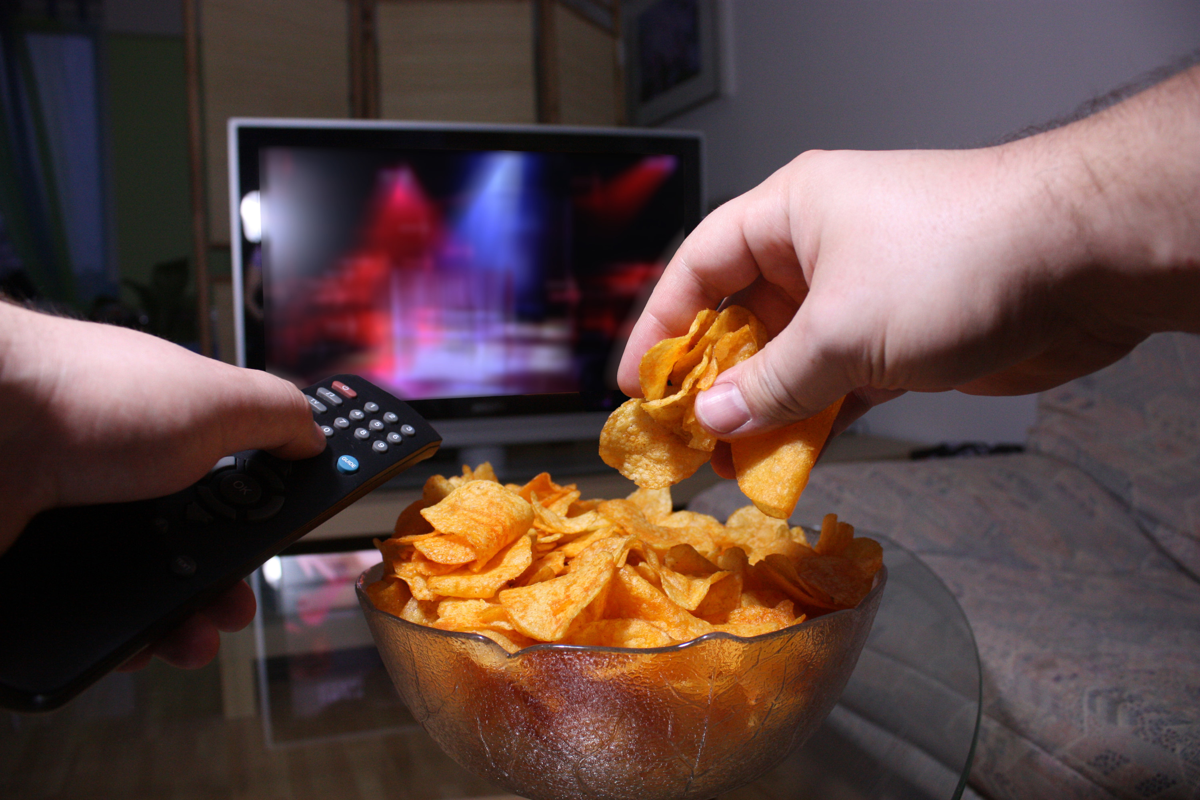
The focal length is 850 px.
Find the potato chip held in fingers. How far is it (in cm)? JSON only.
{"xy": [781, 462], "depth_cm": 31.9}
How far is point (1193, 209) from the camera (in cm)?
26.1
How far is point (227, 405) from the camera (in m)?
0.317
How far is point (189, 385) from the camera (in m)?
0.305
